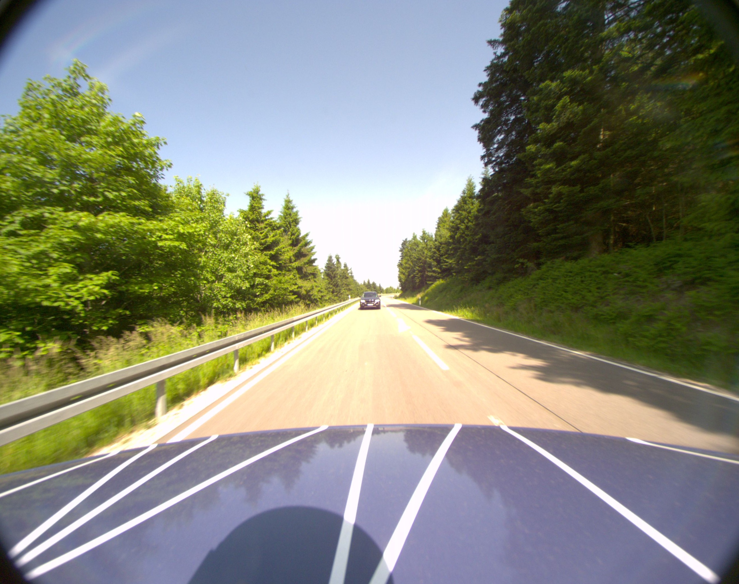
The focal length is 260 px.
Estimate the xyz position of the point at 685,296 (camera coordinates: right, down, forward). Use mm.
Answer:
(8925, 59, 7371)

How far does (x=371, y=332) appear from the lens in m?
11.0

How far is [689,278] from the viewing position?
7511 millimetres

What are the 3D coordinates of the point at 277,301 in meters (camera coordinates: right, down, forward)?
(-8.34, 0.62, 23.11)

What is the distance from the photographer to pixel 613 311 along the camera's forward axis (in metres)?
8.31

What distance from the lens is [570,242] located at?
12756mm

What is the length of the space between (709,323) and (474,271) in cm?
2202

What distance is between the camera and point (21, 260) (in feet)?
19.8

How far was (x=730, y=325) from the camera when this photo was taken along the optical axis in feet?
19.1

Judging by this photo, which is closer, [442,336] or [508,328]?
[442,336]

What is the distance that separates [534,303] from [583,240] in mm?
3681

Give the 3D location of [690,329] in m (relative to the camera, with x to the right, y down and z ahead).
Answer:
(7.87, 0.85, 6.39)

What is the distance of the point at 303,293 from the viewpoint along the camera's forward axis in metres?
28.4

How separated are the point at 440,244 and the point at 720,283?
3694 cm

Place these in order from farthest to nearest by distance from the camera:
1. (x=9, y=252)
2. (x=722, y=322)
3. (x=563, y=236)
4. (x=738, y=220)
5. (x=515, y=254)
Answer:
(x=515, y=254) > (x=563, y=236) > (x=738, y=220) > (x=9, y=252) > (x=722, y=322)

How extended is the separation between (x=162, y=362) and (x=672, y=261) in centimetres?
1412

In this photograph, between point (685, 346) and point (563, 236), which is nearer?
point (685, 346)

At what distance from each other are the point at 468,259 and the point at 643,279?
21.8 meters

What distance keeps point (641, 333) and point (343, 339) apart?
348 inches

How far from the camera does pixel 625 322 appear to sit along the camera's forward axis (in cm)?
801

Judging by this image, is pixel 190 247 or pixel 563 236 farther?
pixel 563 236

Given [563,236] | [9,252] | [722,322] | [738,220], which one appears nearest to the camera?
[722,322]

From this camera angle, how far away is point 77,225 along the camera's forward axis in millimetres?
5992
